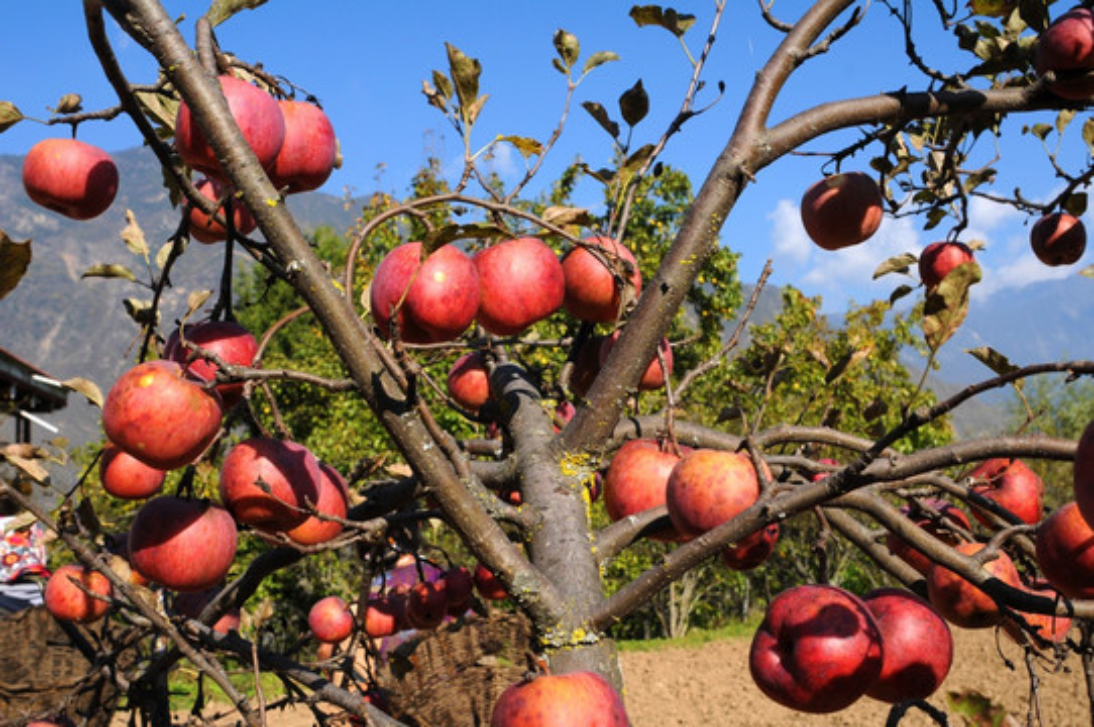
Tell me the width of the apple on branch seen at (69, 178) in the real world.
About 7.4 cm.
How wide does the red apple seen at (816, 649) measure?
About 8.9 cm.
Any idea how far the red apple seen at (816, 649) is from the apple on branch seen at (69, 178)?
About 64.9 cm.
How far off is the apple on branch seen at (69, 178) from whoever took this picture?
About 98.9 cm.
